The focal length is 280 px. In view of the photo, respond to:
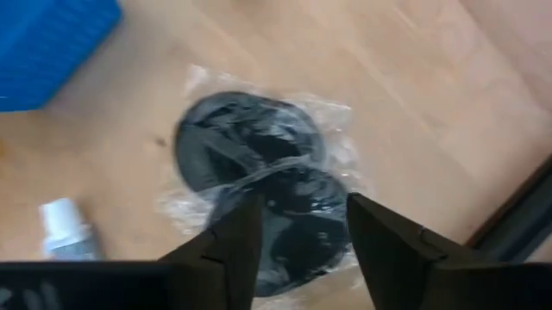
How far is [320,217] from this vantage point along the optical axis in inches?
6.96

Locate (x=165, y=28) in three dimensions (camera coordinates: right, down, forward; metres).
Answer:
(-0.073, -0.083, 0.181)

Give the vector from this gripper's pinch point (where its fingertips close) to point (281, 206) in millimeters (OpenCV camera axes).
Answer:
(-8, 14, 69)

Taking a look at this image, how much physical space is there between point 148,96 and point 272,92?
0.267 ft

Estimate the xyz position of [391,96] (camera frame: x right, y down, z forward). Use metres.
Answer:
(0.074, -0.038, 0.181)

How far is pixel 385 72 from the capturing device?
0.181 m

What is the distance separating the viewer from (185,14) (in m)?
0.181

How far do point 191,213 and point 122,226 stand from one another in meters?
0.047

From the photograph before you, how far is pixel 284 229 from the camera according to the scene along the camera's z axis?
0.583ft

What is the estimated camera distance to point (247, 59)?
0.594 feet

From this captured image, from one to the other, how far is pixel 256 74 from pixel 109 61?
3.82 inches

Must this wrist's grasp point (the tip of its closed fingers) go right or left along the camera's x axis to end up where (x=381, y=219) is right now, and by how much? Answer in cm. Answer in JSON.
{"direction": "right", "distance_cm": 1.9}

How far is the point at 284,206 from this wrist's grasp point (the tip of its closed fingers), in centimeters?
7.0

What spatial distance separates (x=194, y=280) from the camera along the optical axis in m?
0.042

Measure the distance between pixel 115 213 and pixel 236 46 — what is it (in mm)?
136

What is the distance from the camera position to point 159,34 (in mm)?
181

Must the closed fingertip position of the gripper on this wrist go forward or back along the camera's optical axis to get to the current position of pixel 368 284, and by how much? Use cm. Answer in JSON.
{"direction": "back", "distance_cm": 2.2}

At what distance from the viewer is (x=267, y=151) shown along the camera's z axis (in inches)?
7.00

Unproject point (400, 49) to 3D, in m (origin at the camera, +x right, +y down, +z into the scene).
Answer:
(0.080, -0.069, 0.181)

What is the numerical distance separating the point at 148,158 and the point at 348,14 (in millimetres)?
161

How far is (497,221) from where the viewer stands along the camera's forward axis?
0.576 ft

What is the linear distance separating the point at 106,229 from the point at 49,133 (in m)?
0.074
